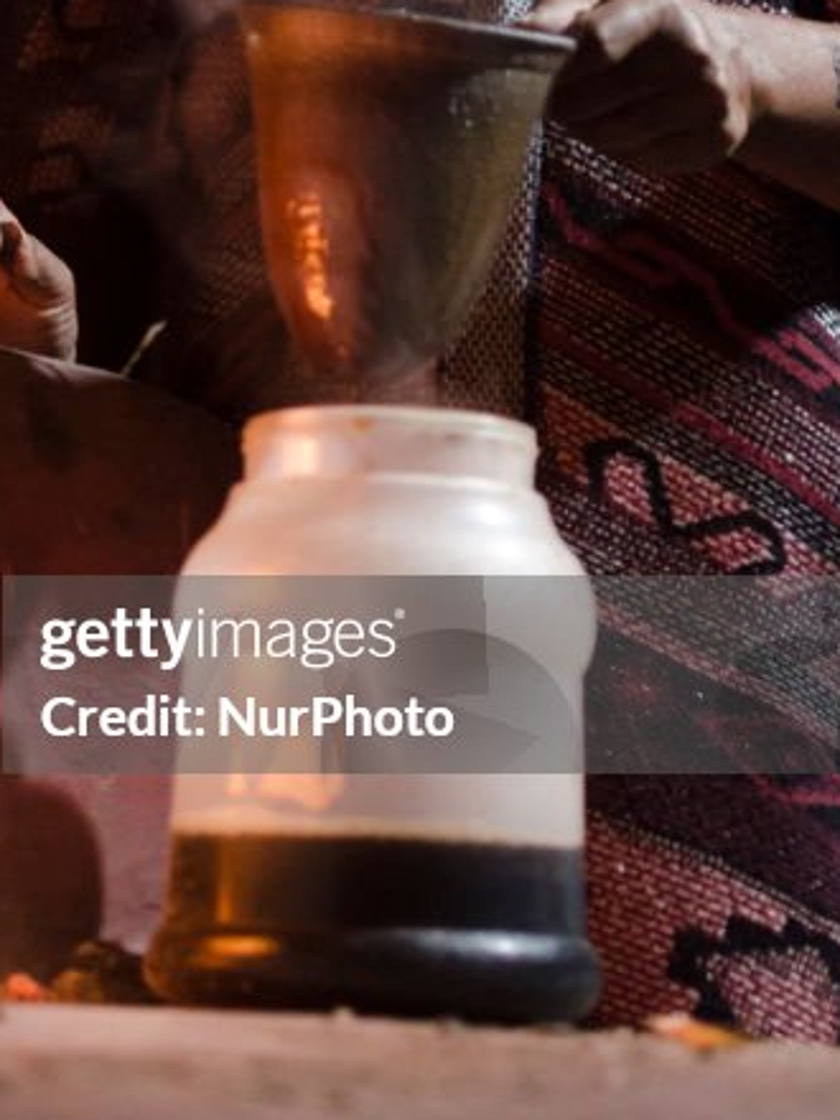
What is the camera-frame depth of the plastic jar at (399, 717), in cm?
141.0
